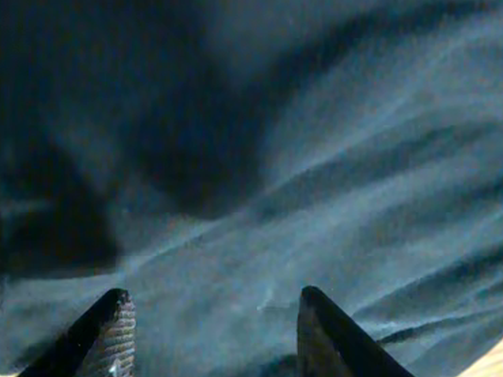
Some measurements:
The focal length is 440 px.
Query: Is the black fabric at (267, 102) leftward or rightward of the gripper?
Result: right
Query: Forward distance along the tool axis, fingertips to the black fabric at (267, 102) in cm?
Result: 2.9cm
Query: What vertical correction in the tool frame aligns the tool tip with the black fabric at (267, 102) in cm?
Result: up 3.7cm
